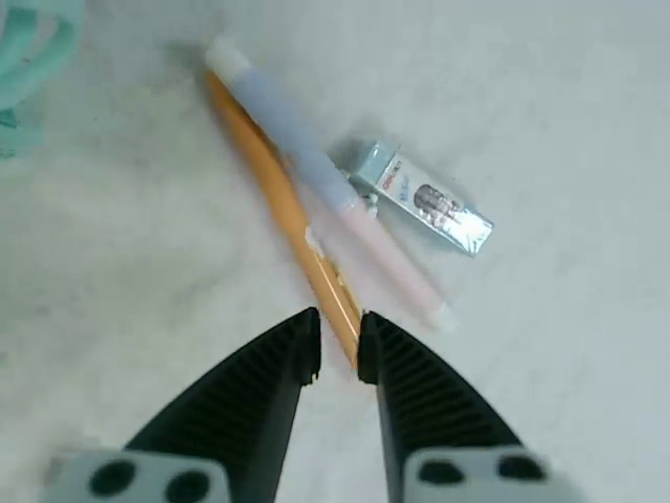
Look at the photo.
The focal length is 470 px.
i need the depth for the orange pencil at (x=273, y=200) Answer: 17.7 centimeters.
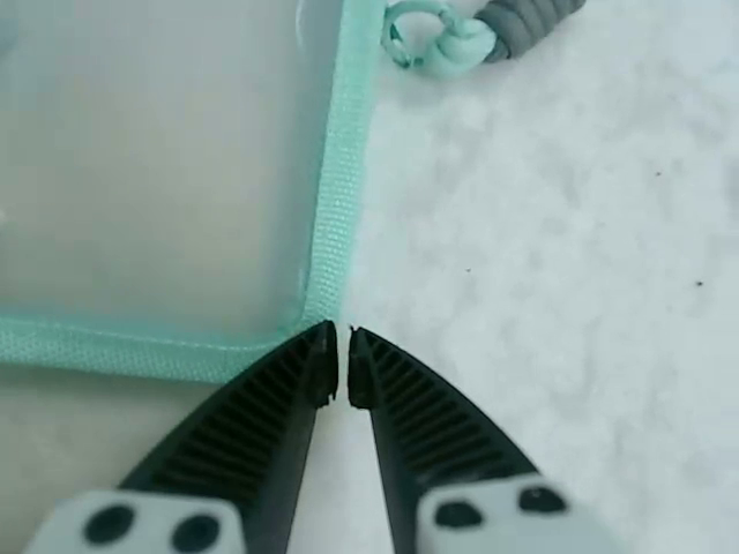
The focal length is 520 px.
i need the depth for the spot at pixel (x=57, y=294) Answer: 13.6 centimeters.
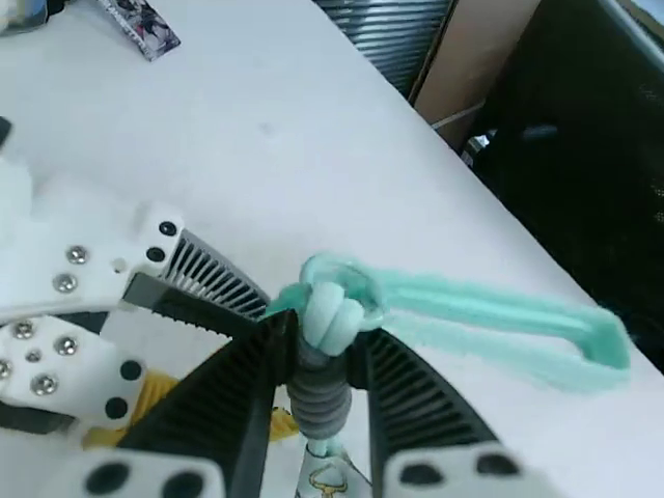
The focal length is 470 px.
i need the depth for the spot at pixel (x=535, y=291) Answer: 47.8 centimeters.
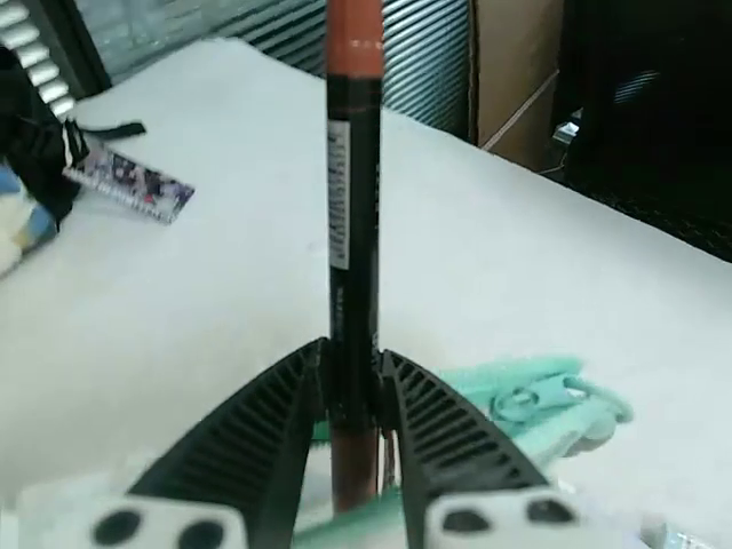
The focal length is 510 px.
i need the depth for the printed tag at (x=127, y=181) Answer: 47.0 centimeters.
